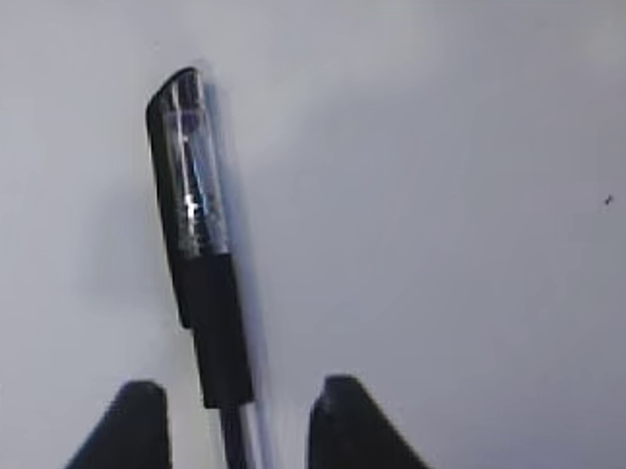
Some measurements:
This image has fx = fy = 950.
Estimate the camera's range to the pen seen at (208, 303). 18.9 cm
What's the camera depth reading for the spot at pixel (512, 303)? 19.4 cm
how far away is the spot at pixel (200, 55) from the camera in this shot 20.0 cm
